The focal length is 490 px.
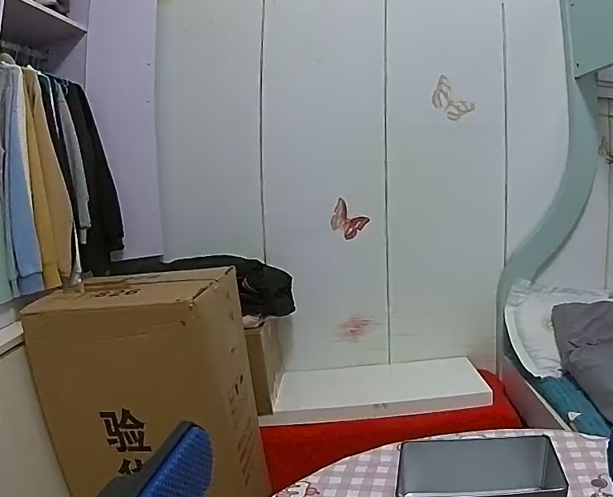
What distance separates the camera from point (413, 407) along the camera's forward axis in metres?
1.33

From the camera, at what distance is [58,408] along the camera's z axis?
962 millimetres

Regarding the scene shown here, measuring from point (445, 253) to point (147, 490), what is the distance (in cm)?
156.5

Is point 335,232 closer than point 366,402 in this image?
No

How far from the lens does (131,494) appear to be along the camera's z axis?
8.4 cm

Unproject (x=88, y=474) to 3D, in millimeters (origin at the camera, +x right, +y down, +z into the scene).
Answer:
(-531, 498, 984)

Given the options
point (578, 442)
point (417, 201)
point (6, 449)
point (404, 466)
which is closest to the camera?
point (404, 466)

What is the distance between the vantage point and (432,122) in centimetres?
151.7

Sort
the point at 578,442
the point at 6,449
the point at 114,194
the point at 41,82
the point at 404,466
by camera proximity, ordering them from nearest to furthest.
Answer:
1. the point at 404,466
2. the point at 578,442
3. the point at 6,449
4. the point at 41,82
5. the point at 114,194

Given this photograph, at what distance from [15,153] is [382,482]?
109.5 centimetres

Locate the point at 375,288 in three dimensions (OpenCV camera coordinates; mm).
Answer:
(224, 130, 1607)

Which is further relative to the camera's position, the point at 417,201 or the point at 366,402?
the point at 417,201

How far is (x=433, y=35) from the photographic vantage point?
1475 mm

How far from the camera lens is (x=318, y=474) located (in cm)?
50.1

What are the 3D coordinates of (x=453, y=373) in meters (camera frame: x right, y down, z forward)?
(0.457, 0.393, 1.475)

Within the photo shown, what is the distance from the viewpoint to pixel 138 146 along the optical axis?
151.9 centimetres

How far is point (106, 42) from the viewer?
146.0 cm

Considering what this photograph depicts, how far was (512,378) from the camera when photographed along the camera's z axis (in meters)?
1.46

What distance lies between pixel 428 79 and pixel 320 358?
987mm

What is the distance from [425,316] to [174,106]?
3.587ft

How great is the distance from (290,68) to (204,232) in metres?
0.59

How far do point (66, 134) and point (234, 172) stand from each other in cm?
55.9
